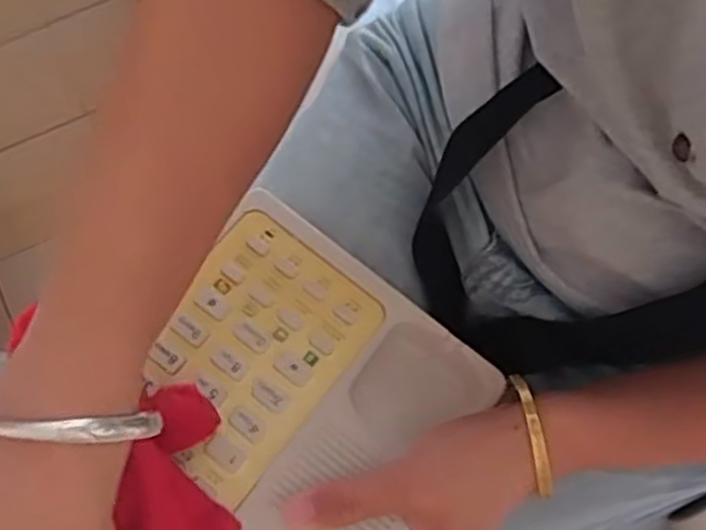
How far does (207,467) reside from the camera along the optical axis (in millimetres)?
346

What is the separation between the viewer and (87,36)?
1168 mm

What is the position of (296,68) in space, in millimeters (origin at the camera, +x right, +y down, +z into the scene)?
(-22, -74, 288)

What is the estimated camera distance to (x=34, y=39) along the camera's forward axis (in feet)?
3.84

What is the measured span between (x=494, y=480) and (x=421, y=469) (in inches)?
1.28

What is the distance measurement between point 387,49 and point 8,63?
0.93 m

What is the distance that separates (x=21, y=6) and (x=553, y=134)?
108.7 cm

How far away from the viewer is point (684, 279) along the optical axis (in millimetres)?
357

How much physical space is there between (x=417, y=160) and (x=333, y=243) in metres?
0.07

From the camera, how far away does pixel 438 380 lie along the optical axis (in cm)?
38.9

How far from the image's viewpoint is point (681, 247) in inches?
14.03

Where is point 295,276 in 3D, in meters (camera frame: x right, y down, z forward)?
(-0.030, 0.005, 0.384)

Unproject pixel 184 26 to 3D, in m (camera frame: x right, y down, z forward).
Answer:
(-0.057, -0.080, 0.254)

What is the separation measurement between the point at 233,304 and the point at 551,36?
7.51 inches

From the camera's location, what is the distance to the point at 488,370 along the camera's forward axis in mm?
387

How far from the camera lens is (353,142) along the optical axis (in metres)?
0.44

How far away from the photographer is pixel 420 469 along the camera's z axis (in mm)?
342

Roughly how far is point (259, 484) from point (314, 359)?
6.4cm
